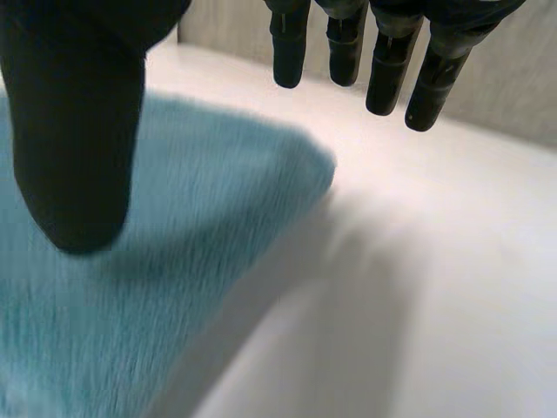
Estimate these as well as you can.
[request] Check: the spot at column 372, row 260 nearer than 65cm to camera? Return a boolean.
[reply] True
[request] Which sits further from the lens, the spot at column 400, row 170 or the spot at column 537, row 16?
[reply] The spot at column 537, row 16.
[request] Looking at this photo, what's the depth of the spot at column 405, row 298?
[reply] 24.0cm.
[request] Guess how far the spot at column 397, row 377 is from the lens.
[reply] 19.6cm.
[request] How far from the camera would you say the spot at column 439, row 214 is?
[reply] 31.8cm.
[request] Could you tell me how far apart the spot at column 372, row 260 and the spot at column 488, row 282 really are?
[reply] 8.7cm.
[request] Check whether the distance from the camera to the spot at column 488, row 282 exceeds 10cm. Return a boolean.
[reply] True
